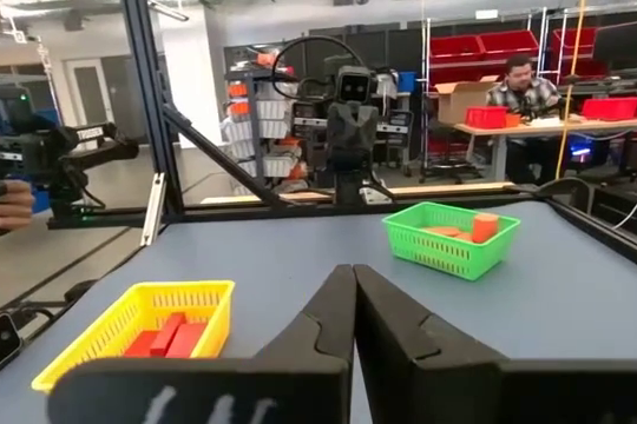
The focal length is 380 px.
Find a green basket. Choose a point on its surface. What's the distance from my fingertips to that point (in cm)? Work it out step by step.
Where the fingertips would meet: at (352, 278), depth ≈ 10.9 cm
Green basket: at (463, 258), depth ≈ 45.8 cm
Ahead = object depth - fingertip depth = 45.8 - 10.9 = 34.9 cm
Right of the fingertips ≈ 16.8 cm
Down from the fingertips ≈ 3.6 cm
Straight-line distance = sqrt(ahead^2 + right^2 + down^2) = sqrt(34.9^2 + 16.8^2 + 3.6^2) = 38.9 cm
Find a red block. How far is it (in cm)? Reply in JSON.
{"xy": [159, 346], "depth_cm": 33.6}
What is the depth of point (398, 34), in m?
4.073
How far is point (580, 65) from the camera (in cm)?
335.7
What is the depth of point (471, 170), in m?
3.412
